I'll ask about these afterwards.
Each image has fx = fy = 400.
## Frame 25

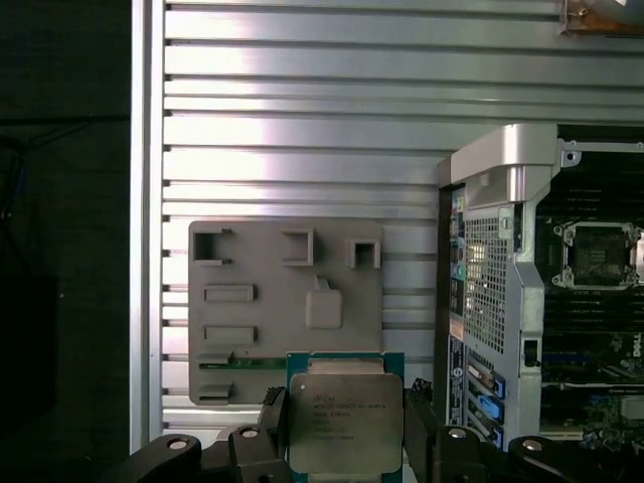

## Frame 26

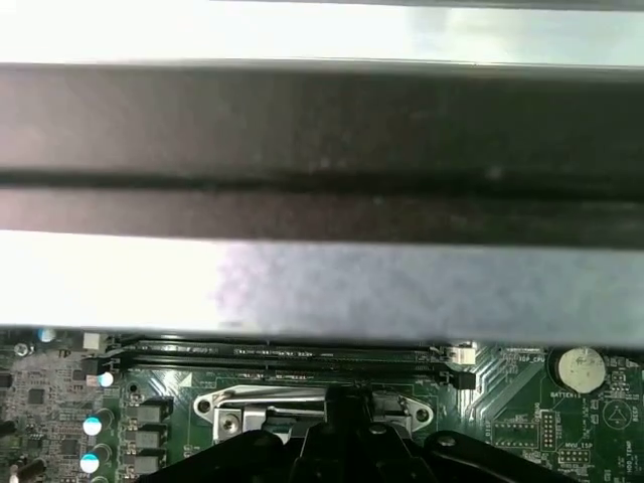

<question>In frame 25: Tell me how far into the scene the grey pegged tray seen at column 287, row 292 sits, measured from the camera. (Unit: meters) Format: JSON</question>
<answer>{"value_m": 0.449}</answer>
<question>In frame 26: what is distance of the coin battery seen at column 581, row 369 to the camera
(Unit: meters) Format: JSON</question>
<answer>{"value_m": 0.167}</answer>
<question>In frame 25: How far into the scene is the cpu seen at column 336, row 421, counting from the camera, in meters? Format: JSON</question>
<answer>{"value_m": 0.148}</answer>
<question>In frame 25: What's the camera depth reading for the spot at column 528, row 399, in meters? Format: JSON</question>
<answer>{"value_m": 0.290}</answer>
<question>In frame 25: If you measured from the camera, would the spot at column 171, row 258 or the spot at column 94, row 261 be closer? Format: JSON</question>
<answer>{"value": "spot at column 171, row 258"}</answer>
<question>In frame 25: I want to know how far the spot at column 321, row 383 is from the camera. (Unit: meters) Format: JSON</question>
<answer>{"value_m": 0.148}</answer>
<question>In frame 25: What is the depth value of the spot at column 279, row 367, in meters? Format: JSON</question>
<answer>{"value_m": 0.435}</answer>
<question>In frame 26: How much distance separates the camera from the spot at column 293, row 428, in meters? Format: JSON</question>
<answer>{"value_m": 0.163}</answer>
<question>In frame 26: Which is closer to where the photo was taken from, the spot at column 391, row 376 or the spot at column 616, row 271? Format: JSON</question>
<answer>{"value": "spot at column 616, row 271"}</answer>
